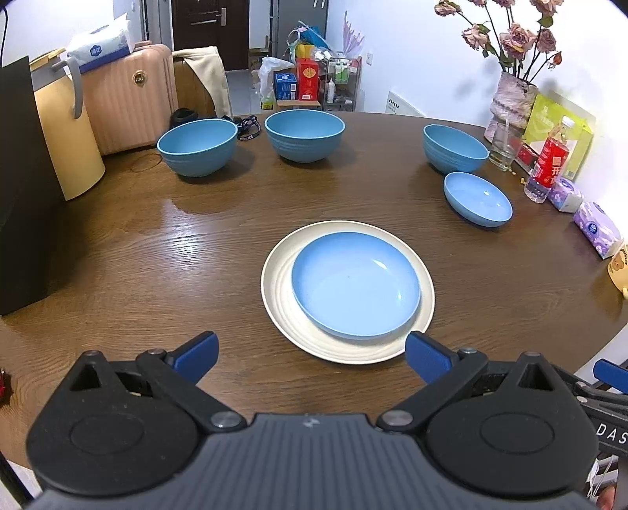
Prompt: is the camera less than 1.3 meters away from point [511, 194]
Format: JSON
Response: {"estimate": true}

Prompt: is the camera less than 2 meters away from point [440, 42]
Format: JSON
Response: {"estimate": true}

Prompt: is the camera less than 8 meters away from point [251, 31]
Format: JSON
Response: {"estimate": true}

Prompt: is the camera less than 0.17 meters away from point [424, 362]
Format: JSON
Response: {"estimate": true}

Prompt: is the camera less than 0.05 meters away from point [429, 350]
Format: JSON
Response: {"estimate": false}

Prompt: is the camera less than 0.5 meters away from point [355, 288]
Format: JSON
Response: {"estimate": true}

